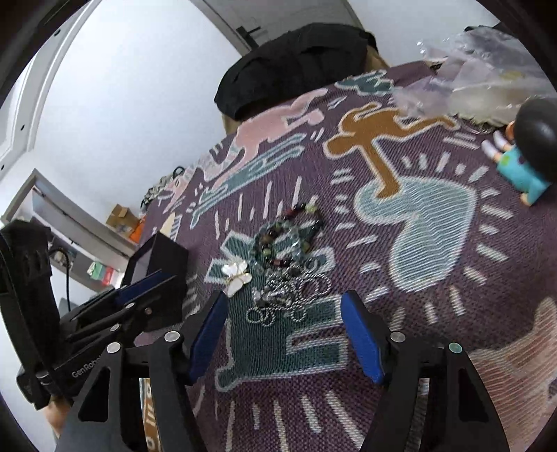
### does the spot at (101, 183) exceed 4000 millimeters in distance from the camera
No

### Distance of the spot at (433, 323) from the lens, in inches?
Around 4.1 inches

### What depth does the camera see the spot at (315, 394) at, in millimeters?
Around 119 millimeters

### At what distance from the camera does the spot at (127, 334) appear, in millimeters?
Around 89 millimeters

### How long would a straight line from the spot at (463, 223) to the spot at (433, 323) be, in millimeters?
Around 80 millimeters

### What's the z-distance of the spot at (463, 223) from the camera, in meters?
Around 0.120 meters

